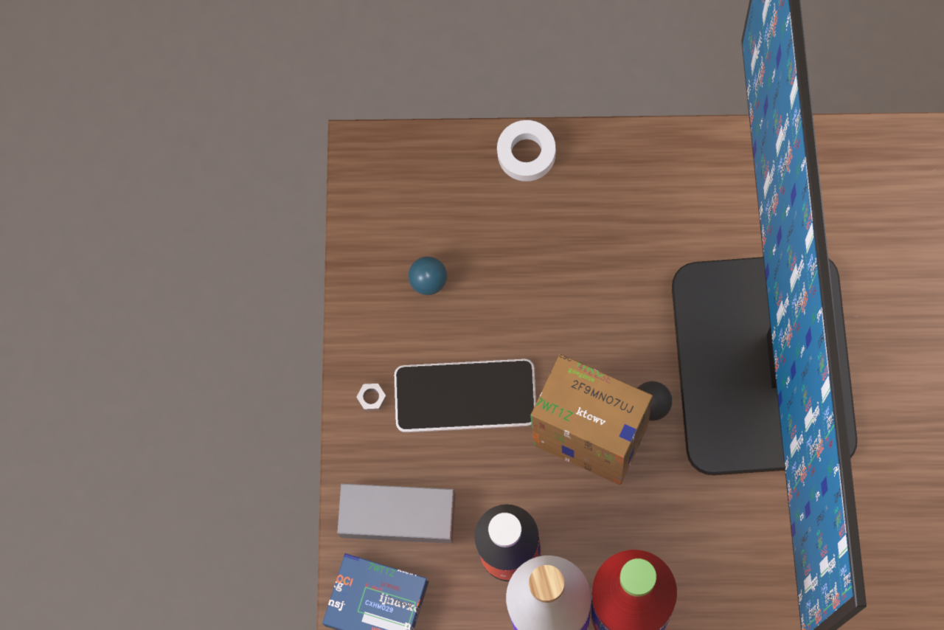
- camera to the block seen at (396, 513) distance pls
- approx. 2.01 m
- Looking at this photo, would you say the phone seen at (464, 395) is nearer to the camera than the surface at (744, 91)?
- yes
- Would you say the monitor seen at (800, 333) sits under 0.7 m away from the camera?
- no
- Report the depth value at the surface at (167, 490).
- approx. 2.92 m
